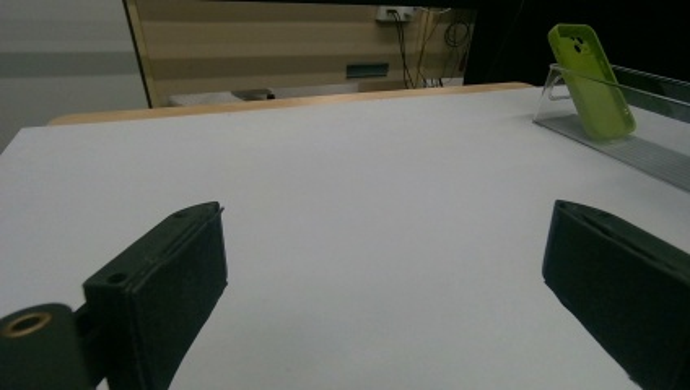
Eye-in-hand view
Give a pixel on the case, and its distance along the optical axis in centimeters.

[591, 80], 38 cm

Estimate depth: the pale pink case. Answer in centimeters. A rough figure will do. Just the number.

Pale pink case not found.

